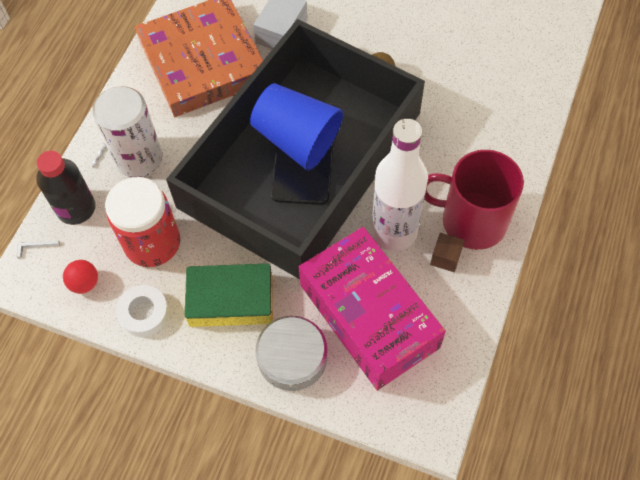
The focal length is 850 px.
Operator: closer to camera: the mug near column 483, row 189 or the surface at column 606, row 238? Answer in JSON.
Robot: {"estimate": "mug near column 483, row 189"}
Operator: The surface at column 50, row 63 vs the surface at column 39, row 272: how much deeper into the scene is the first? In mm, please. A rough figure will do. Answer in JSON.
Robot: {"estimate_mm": 1333}
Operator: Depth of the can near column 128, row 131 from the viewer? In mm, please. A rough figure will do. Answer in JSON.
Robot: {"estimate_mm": 1050}
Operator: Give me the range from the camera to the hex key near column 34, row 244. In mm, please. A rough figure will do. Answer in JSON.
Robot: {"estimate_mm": 1100}
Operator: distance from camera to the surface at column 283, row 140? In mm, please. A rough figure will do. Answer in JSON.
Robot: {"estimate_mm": 1085}
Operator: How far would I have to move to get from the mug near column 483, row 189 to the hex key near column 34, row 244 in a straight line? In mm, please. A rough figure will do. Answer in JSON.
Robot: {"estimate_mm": 586}
